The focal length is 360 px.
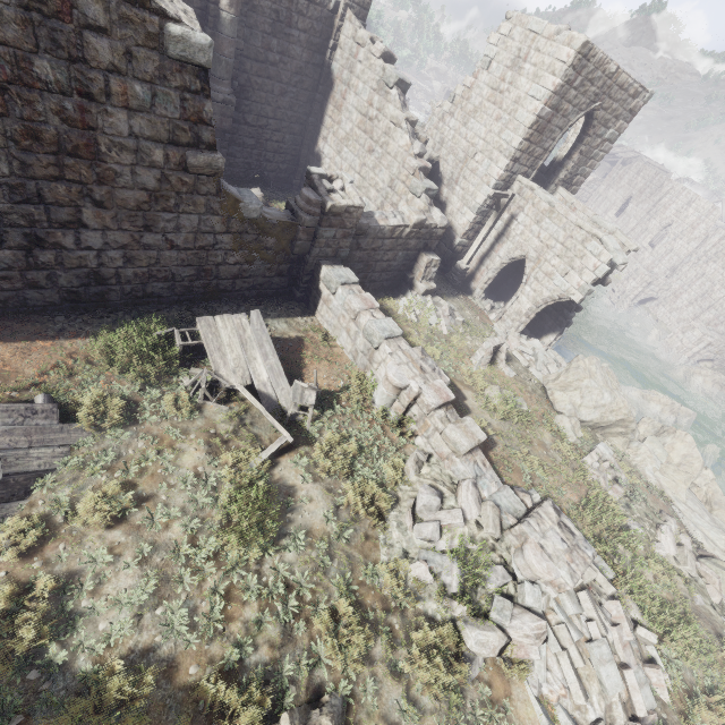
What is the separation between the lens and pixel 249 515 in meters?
6.46

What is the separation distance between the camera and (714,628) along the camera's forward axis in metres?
8.26

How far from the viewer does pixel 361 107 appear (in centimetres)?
1502

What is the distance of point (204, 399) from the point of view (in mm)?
7895

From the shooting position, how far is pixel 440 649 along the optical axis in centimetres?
593

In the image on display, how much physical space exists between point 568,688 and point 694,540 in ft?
26.0

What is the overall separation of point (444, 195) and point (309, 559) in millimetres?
17706

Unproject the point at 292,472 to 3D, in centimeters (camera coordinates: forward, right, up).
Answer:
(738, -142, -225)

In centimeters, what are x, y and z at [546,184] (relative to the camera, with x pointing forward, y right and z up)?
(1786, 907, 879)

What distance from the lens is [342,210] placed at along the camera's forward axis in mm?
10109

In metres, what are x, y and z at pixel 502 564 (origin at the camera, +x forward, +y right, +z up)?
(7.02, 2.71, -3.92)

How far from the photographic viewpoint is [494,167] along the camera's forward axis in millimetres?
15836

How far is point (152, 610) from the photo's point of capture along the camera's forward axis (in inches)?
200

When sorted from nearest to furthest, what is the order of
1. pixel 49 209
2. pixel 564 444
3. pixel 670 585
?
1. pixel 49 209
2. pixel 670 585
3. pixel 564 444

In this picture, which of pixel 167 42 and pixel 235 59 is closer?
pixel 167 42

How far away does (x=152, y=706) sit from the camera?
4.44 metres

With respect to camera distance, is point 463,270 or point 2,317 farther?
point 463,270

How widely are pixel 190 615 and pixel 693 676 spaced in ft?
31.3

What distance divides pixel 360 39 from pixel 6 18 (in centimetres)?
1339

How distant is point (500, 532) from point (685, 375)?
101 feet

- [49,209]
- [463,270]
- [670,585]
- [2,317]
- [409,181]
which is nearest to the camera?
[49,209]

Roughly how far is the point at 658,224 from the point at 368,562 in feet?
162

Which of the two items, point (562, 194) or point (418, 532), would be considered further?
point (562, 194)
